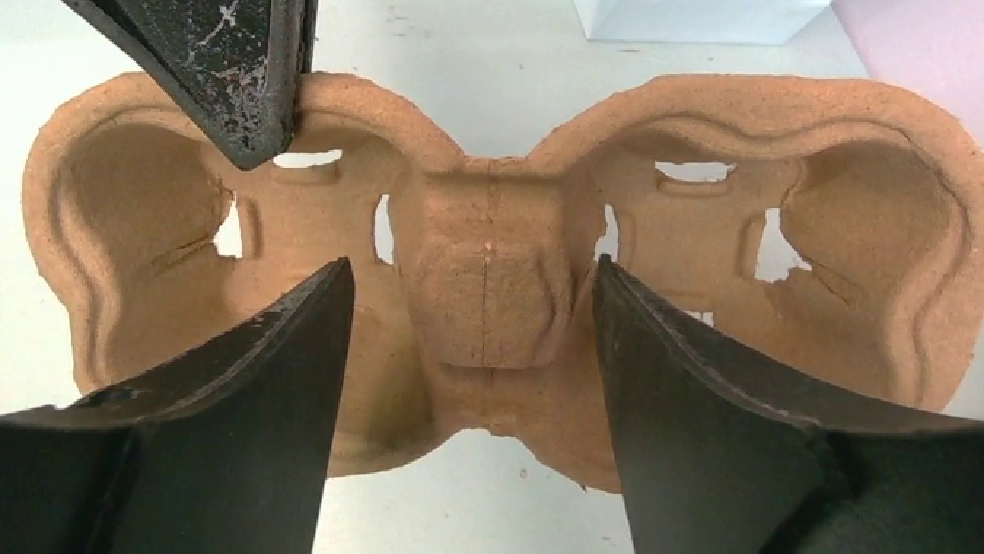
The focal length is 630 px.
Prompt: Operator question: is the brown pulp cup carrier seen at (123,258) to the gripper's left in this view?
Response: yes

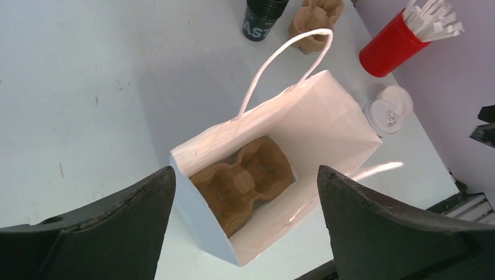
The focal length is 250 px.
Prompt: Operator question: is the white paper bag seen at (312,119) to the gripper's left in this view?
Response: no

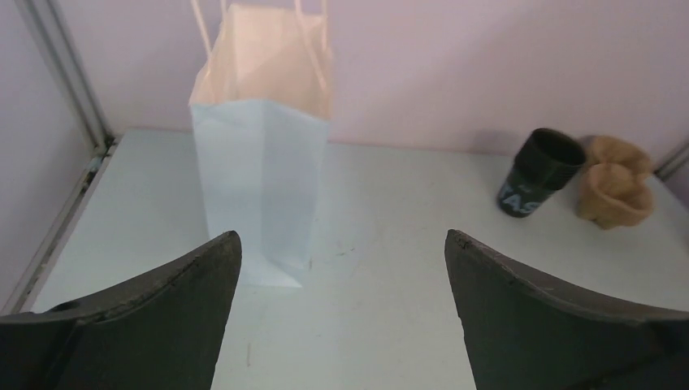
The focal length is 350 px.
Prompt: Operator question: is the bag seen at (259,101) to the gripper's left in this view?
Response: yes

